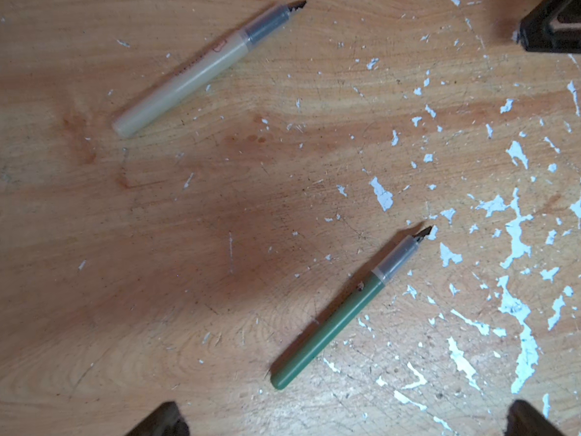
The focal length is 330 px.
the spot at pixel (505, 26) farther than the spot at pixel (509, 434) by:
12cm
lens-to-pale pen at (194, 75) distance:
19cm
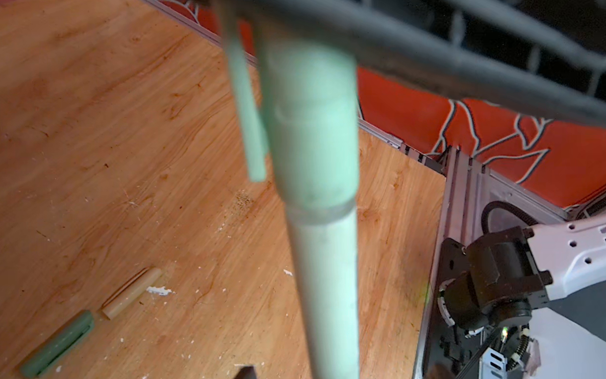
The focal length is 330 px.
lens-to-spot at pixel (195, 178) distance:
45cm
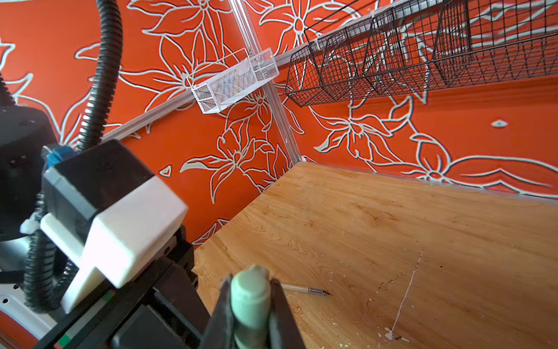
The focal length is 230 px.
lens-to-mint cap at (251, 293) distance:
7cm
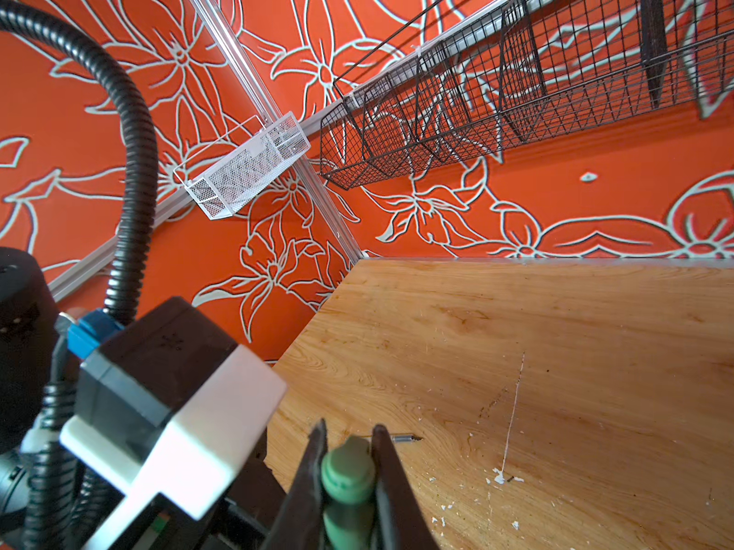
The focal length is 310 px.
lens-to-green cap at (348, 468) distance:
8cm
